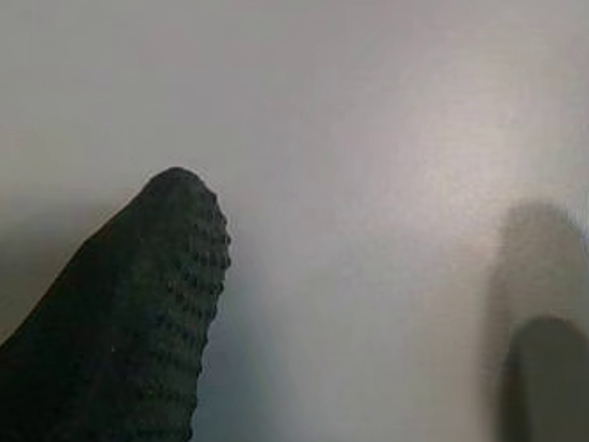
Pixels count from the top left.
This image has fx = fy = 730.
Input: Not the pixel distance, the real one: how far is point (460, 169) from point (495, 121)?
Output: Estimated: 0.5 inches.
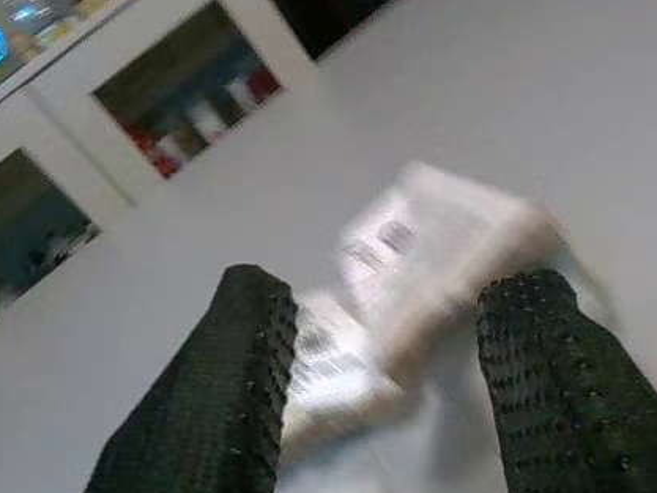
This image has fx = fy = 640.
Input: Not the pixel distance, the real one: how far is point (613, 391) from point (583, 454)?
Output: Estimated: 0.3 inches.
